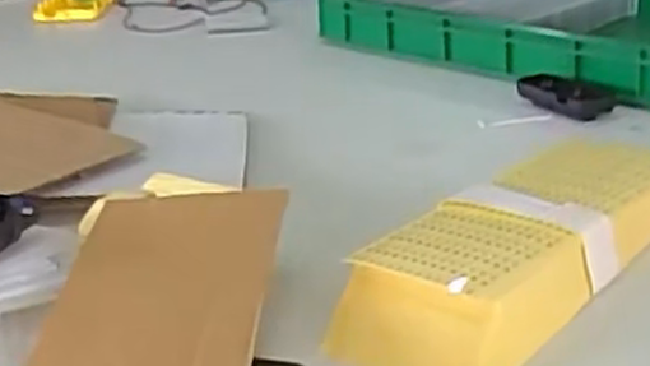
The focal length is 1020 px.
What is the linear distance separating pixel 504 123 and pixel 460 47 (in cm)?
21.2

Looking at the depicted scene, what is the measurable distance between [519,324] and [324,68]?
2.578 feet

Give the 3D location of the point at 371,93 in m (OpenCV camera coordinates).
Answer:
(0.059, -0.113, 1.285)

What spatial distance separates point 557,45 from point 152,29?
2.103 feet

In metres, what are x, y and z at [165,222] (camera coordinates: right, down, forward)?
(-0.116, 0.029, 0.739)

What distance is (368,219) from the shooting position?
78.3 cm

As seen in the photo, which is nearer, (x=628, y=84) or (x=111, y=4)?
(x=628, y=84)

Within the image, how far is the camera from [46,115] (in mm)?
1006

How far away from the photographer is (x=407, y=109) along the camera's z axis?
3.956 feet

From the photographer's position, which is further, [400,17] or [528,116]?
[400,17]

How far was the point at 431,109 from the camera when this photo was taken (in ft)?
3.793

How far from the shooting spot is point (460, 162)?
3.461ft

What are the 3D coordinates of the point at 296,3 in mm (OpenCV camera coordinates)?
(-43, -273, 1537)

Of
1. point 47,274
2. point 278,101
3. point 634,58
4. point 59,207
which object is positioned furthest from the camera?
point 278,101

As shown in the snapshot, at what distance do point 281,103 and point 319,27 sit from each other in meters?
0.118

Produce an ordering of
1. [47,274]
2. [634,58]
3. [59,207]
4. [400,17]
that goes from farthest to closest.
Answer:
[400,17]
[634,58]
[59,207]
[47,274]

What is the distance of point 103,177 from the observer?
883mm

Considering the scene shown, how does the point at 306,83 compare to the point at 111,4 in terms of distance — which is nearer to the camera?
the point at 306,83

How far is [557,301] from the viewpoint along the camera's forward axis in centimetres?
68.9

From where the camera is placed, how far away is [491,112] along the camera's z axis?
3.548 feet

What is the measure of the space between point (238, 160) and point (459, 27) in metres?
0.329

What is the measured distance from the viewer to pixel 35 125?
98.2 cm

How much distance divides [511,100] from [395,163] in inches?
6.09
